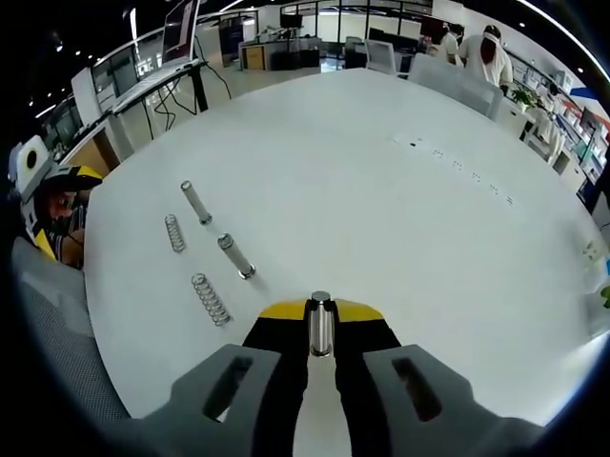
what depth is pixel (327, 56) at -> Looks like 350.6 centimetres.
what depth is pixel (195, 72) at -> Looks like 50.1 centimetres.
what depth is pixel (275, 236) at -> Looks like 20.7 centimetres.
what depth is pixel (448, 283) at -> Looks like 16.6 centimetres.
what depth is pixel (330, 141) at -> Looks like 33.7 centimetres.
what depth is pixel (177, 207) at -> Looks like 23.6 centimetres.
